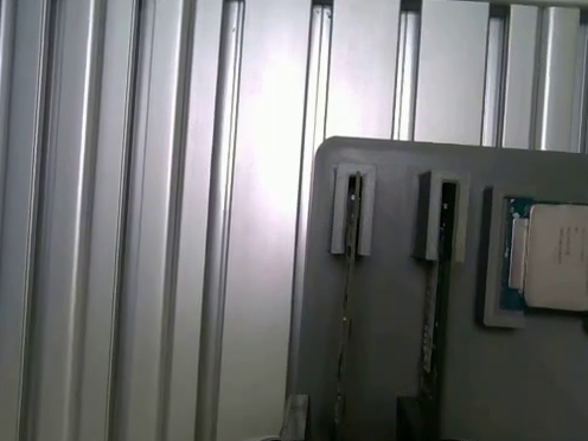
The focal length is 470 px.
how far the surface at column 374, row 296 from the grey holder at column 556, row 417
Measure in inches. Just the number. 3.7
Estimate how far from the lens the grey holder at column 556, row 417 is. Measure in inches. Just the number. 7.5
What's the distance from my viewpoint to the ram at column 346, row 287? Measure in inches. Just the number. 7.8
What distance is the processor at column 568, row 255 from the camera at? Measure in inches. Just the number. 7.1
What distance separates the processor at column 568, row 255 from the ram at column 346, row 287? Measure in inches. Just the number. 3.6
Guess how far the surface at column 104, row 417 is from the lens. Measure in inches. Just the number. 8.3
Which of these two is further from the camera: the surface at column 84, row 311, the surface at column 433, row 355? surface at column 84, row 311
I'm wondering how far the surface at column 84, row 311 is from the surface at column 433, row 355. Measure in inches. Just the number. 6.1
